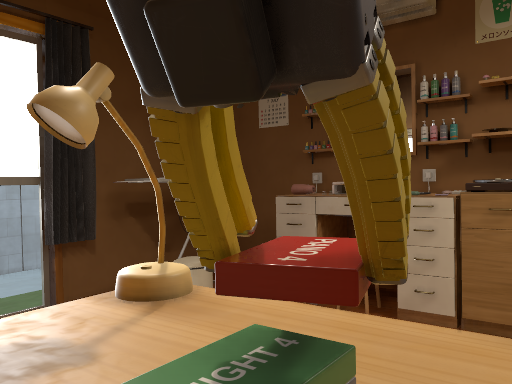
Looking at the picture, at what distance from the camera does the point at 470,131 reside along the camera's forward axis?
9.311 ft

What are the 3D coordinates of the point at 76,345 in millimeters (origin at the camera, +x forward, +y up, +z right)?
(394, -136, -159)

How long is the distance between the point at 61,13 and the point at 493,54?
9.206ft

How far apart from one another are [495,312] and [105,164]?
105.12 inches

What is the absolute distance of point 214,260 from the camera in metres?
0.24

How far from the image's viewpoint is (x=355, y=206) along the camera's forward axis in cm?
19.1

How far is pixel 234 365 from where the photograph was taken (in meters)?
0.22

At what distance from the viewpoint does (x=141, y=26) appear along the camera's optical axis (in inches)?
6.36

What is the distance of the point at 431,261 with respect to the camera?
8.302 ft

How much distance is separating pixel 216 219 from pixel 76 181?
2993 mm

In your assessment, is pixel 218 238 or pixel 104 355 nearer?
pixel 218 238

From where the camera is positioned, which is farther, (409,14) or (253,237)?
(253,237)

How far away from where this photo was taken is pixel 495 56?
8.993 feet

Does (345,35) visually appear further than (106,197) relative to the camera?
No

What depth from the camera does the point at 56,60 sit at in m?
2.84

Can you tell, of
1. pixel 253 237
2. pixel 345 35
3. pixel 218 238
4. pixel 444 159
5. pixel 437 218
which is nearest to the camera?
pixel 345 35

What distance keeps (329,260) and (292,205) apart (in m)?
2.87

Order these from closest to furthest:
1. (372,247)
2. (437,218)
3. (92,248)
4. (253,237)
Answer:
(372,247)
(437,218)
(92,248)
(253,237)

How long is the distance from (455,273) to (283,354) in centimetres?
251.8

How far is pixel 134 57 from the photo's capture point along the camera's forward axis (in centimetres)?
17.1

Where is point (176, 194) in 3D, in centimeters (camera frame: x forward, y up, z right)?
(21.7, -0.1, -3.9)

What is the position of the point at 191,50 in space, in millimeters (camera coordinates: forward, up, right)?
(138, 44, -20)

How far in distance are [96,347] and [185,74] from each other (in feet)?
1.06
